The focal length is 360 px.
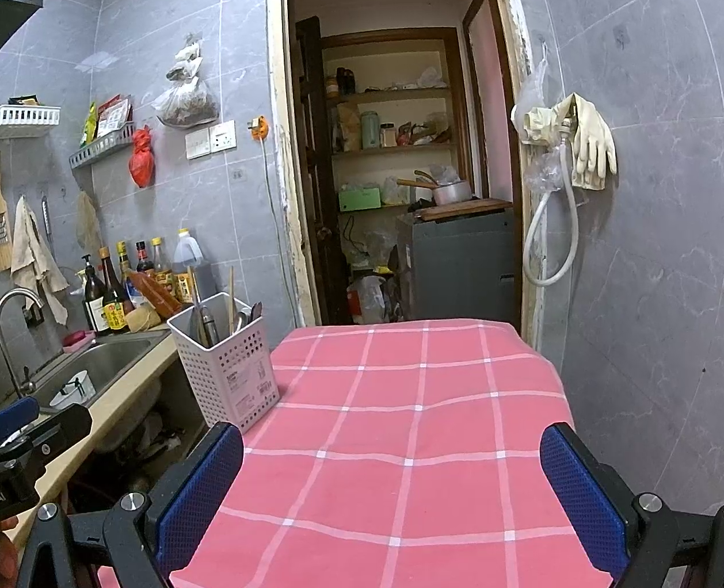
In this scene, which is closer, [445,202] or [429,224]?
[429,224]

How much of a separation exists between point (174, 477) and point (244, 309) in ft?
1.432

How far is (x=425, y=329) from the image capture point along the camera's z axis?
0.648 meters

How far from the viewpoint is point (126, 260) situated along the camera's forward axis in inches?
39.37

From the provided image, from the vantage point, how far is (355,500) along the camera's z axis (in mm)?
308

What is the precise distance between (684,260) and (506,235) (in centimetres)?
90.9

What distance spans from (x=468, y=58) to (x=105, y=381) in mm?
2375

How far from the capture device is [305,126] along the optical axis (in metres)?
1.644

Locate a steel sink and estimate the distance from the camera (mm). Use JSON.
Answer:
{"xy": [98, 357], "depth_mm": 839}

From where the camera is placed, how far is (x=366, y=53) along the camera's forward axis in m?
1.971

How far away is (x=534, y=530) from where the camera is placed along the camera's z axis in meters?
0.230

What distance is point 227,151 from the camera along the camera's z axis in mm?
945

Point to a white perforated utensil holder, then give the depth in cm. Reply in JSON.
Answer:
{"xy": [227, 362], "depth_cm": 42.2}

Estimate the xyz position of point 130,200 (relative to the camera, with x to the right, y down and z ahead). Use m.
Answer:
(-0.794, -0.335, 1.002)

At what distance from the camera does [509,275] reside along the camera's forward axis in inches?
54.72

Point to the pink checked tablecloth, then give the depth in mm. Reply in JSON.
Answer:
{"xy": [402, 483], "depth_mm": 324}

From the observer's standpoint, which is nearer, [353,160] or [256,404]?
[256,404]

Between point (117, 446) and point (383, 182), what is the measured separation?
6.764 ft

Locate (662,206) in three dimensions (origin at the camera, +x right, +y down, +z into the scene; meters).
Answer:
(0.590, -0.194, 0.502)

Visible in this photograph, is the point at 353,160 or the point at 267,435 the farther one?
the point at 353,160
